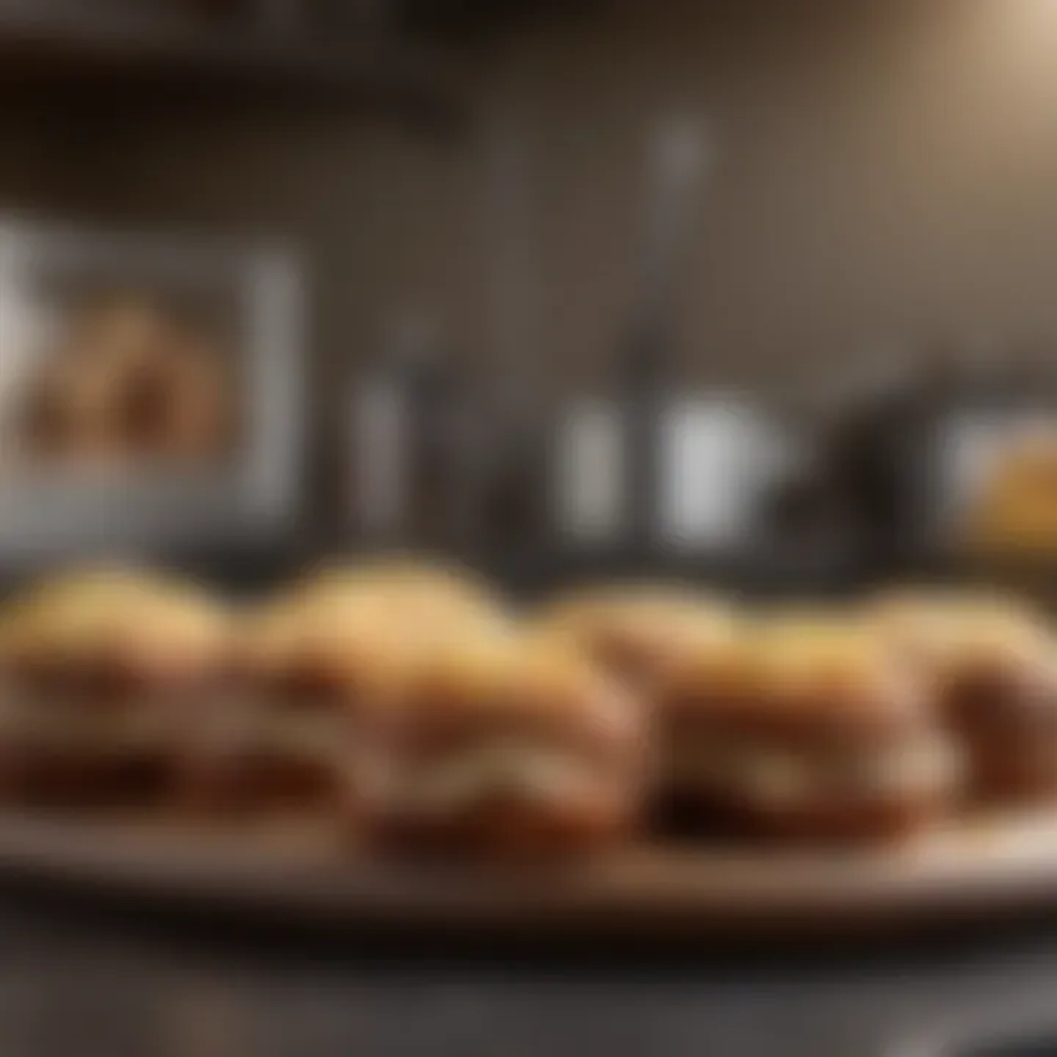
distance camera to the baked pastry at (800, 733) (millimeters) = 713
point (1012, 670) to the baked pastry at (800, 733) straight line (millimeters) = 75
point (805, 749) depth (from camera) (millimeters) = 714
